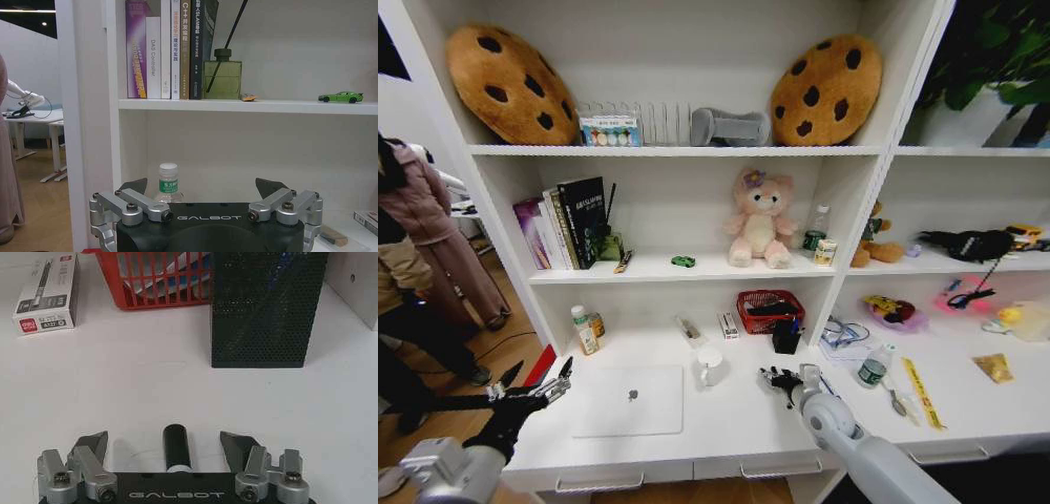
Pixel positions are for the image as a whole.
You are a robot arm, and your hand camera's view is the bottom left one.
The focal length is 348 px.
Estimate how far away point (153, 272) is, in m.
0.328
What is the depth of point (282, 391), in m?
0.255
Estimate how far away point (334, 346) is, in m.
0.288
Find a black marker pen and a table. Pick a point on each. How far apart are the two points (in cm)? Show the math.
Black marker pen: pixel (175, 446), depth ≈ 21.0 cm
Table: pixel (2, 415), depth ≈ 26.8 cm
Difference in the image plane ≈ 13.0 cm
Depth difference = 26.8 - 21.0 = 5.8 cm
Straight-line distance = √(difference in the image plane² + depth difference²) = √(13.0² + 5.8²) = 14.2 cm
